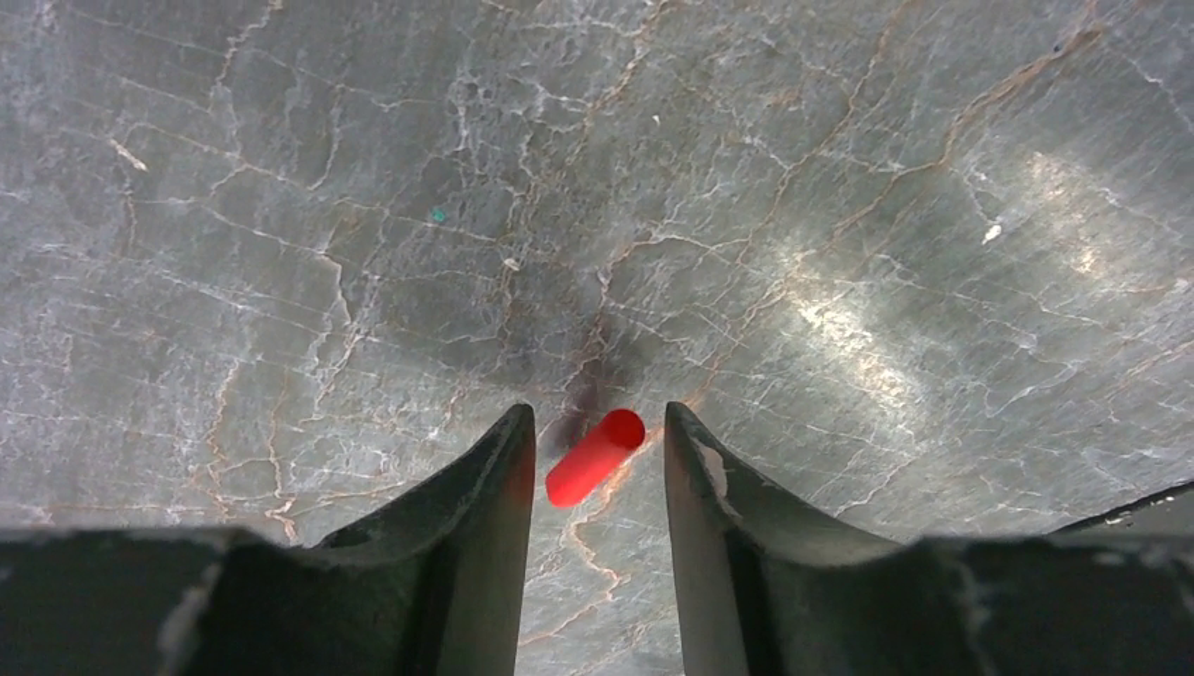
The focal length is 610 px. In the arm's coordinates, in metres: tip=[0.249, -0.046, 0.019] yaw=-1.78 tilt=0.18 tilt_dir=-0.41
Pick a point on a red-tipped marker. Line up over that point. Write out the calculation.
Red-tipped marker: pixel (611, 442)
Where the gripper would land: (597, 382)
Gap right in the image ≈ 0.003 m
Gap up in the image ≈ -0.010 m
Image right, in the arm's axes = (cos(yaw), sin(yaw)) = (cos(-1.78), sin(-1.78)) = (-0.208, -0.978)
Image up, in the arm's axes = (-sin(yaw), cos(yaw)) = (0.978, -0.208)
Move = gap right × image right + gap up × image up = 0.003 × (-0.208, -0.978) + (-0.010) × (0.978, -0.208) = (-0.010, -0.001) m
Target = tip + move = (0.249, -0.046) + (-0.010, -0.001) = (0.239, -0.047) m
Length of the move = √((-0.010)² + (-0.001)²) = 0.010 m
Lined up before the move (within 0.02 m)? 0.010 < 0.02, so yes
